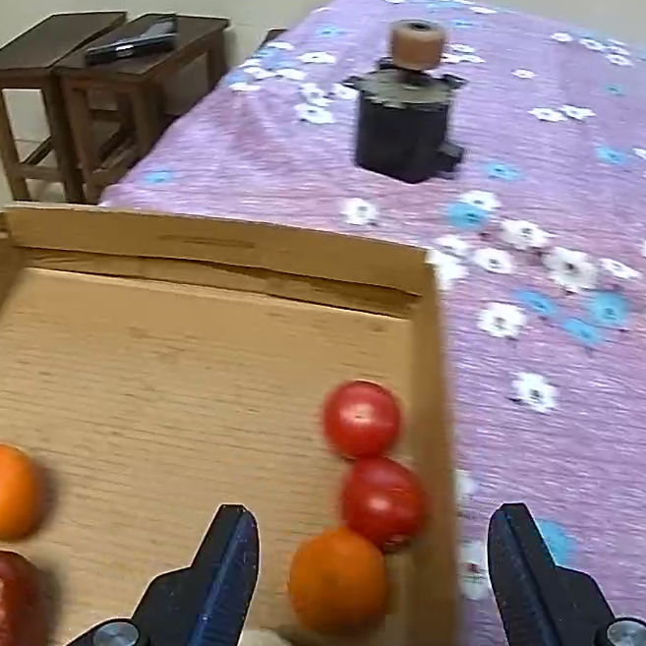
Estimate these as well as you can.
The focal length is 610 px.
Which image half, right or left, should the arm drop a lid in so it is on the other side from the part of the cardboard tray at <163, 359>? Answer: Right.
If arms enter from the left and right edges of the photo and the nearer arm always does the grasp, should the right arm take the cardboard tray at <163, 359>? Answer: No.
